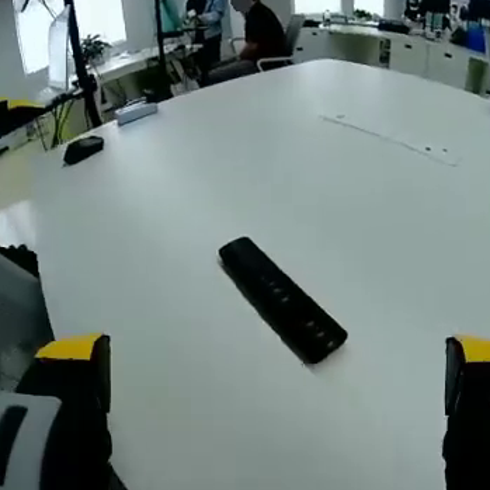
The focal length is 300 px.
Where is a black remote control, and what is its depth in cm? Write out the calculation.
Location: (282, 299)
Edges: (262, 316), (295, 282)
Apparent size = √((295 − 262)² + (316 − 282)²) = 47 px
Actual size ≈ 4.2 cm
Depth = focal length × actual size ÷ apparent size = 300 × 4.2 ÷ 47 = 26.8 cm
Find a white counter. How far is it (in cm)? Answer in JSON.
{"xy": [421, 249], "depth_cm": 29.5}
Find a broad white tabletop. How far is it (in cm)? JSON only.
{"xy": [393, 221], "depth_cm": 33.4}
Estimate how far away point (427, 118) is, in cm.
59.6
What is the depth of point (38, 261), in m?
0.30
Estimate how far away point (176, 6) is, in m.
1.54
